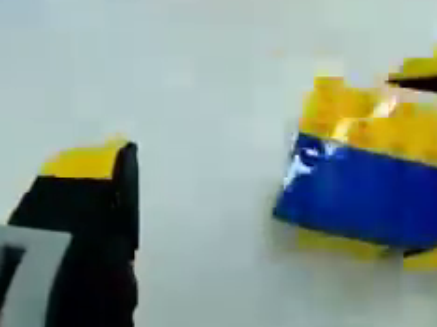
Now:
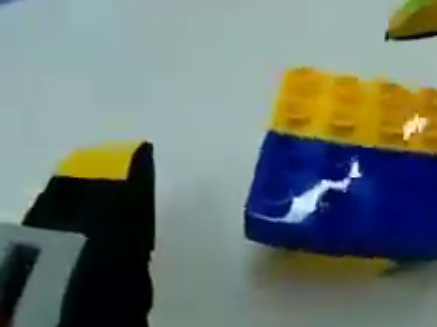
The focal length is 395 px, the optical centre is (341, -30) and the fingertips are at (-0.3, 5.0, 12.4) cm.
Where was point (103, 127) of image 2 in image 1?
[110, 128]
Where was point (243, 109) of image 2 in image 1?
[248, 119]
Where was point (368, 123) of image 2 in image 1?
[381, 136]
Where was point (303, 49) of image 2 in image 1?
[311, 56]
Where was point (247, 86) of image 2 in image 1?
[254, 97]
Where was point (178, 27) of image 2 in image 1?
[194, 26]
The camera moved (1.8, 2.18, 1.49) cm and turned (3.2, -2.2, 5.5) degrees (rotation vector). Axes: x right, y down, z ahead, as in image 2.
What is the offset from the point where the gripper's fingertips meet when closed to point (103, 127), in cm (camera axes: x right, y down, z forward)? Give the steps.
Same point in image 1: (110, 128)
Lens distortion: too large to triangulate
Depth ~ 14.0 cm
Right of the camera ~ -10.4 cm
Down from the camera ~ 6.9 cm
Offset = (right, down, depth) - fingertips = (-10.4, 6.9, 14.0) - (-0.3, 5.0, 12.4) = (-10.1, 1.9, 1.6) cm
Would the fingertips close on that exact spot? no
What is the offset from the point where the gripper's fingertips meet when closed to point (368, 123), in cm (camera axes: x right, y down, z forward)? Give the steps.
Same point in image 1: (381, 136)
Lens distortion: too large to triangulate
Depth ~ 12.1 cm
Right of the camera ~ 0.9 cm
Down from the camera ~ 4.9 cm
Offset = (right, down, depth) - fingertips = (0.9, 4.9, 12.1) - (-0.3, 5.0, 12.4) = (1.2, -0.1, -0.3) cm
Would the fingertips close on that exact spot? yes
